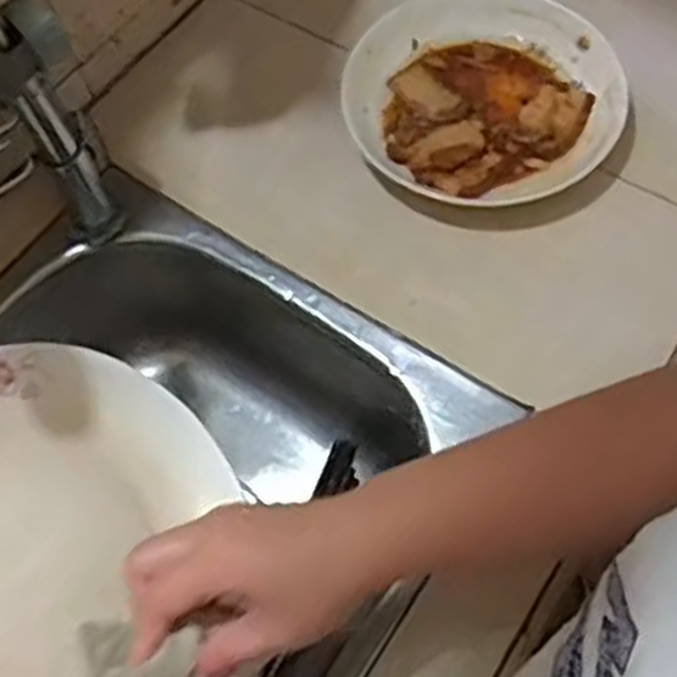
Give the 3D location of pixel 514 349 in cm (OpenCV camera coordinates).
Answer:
(11.6, 0.6, 59.7)

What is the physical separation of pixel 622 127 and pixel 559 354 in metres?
0.18

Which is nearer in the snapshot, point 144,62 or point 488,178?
point 488,178

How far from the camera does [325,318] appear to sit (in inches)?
24.94

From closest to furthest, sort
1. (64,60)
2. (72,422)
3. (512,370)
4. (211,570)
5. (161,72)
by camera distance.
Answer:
(211,570) → (72,422) → (512,370) → (64,60) → (161,72)

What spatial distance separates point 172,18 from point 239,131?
5.21 inches

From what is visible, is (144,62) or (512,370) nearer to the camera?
(512,370)

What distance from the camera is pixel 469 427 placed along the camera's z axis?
0.58 metres

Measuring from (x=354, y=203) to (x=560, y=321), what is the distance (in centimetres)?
17.2

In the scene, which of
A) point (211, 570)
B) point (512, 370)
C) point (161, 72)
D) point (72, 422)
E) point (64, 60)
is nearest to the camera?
point (211, 570)

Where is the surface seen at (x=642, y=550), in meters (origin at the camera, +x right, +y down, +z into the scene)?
(0.118, 0.081, 0.360)

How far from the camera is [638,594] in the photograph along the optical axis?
0.34 metres

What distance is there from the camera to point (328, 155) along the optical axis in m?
0.68

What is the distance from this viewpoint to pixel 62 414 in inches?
19.63

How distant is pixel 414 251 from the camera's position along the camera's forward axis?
0.63 meters

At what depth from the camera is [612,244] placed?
0.62m

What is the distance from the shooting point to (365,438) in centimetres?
72.2

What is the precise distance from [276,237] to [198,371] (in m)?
0.15

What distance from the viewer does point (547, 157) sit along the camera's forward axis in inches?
26.12

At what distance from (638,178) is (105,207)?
392 mm

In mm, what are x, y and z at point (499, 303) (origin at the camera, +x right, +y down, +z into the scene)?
(108, -25, 606)

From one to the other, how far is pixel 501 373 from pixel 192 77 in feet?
1.18

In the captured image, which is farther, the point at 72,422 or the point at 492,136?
the point at 492,136
